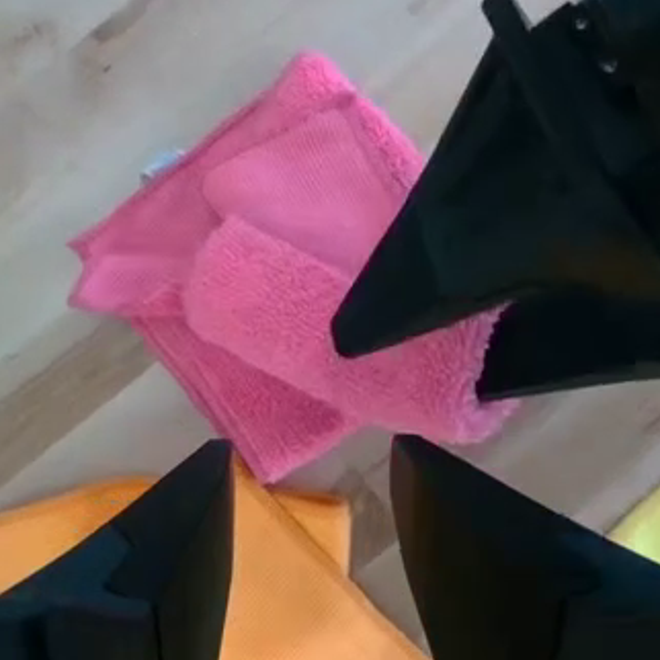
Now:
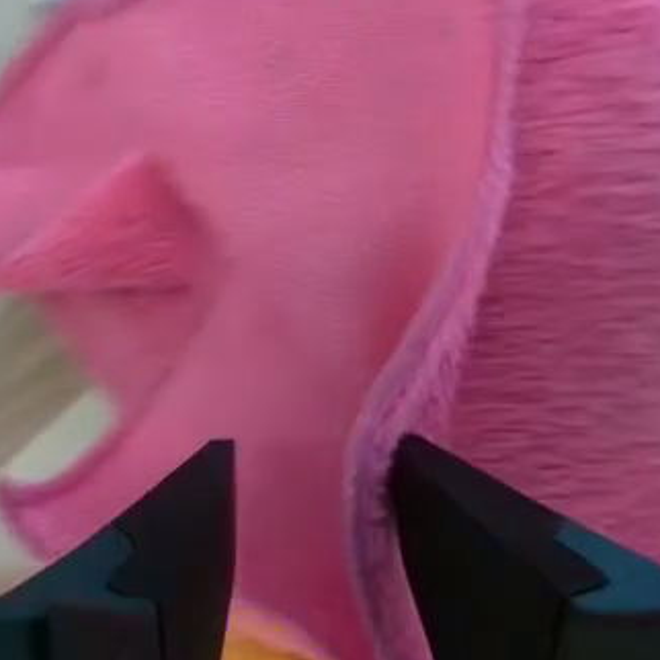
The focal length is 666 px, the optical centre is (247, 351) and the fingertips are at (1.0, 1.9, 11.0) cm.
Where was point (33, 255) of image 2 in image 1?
[153, 296]
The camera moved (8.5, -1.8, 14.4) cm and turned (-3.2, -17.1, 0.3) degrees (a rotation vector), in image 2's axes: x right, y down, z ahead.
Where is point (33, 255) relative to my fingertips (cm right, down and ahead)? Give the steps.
In image 1: (153, 296)
Lens distortion: small
With the camera's turn undone = (153, 296) rotated by (3.2, 17.1, -0.3) degrees = (353, 258)
Parallax in x = 353 - 33 = 320 px
Pixels from centre = 353 - 247 = 106 px
Depth = (focal length * move right - pixels from centre * move ahead) / parallax = (666 * 8.5 - 106 * 14.4) / 320 = (5661 - 1526.4) / 320 = 4134.6 / 320 = 12.9 cm
Right of the camera = (x - centre x) * depth / focal length = (33 - 247) * 12.9 / 666 = -4.1 cm
Down from the camera = (y - centre y) * depth / focal length = (255 - 351) * 12.9 / 666 = -1.9 cm
Offset = (right, down, depth) - fingertips = (-4.1, -1.9, 12.9) - (1.0, 1.9, 11.0) = (-5.1, -3.8, 1.9) cm
Between the fingers? no
